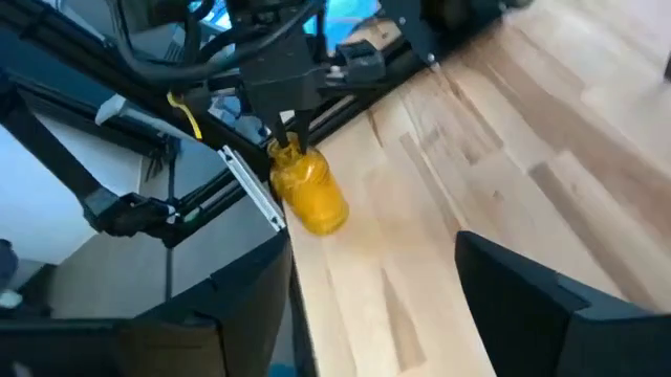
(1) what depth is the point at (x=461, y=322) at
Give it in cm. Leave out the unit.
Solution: 34.0
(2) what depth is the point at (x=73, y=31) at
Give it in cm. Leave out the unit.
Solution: 34.5
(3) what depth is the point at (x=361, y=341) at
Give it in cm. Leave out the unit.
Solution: 39.0
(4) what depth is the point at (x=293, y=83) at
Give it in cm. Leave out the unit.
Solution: 27.5
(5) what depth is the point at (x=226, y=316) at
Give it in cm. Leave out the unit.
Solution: 5.9
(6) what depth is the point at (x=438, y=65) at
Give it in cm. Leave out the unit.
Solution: 48.5
